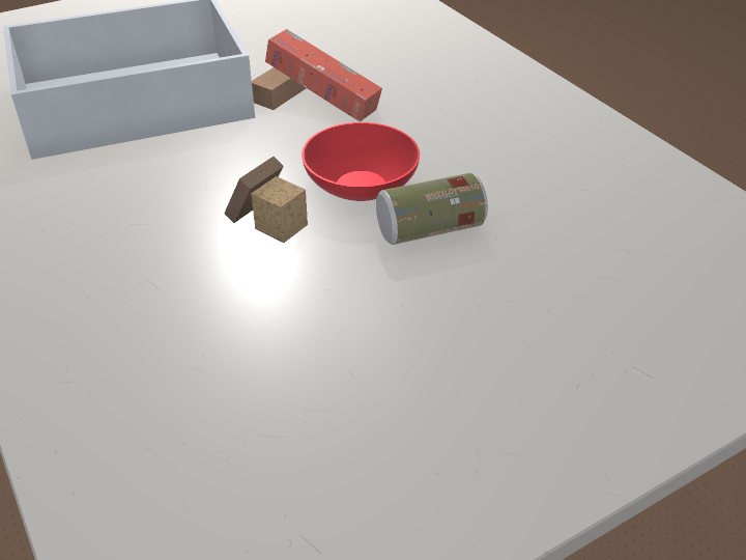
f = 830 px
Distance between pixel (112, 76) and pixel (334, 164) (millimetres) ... 320
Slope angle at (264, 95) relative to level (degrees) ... 90
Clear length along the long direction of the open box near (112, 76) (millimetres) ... 301
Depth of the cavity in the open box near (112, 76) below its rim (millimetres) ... 92
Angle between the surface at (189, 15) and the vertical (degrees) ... 0
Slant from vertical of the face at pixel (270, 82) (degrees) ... 89
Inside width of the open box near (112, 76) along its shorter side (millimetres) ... 204
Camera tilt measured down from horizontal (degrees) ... 41
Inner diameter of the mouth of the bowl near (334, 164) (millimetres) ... 146
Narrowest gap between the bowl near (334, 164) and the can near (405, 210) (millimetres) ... 11
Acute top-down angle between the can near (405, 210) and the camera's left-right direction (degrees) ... 19
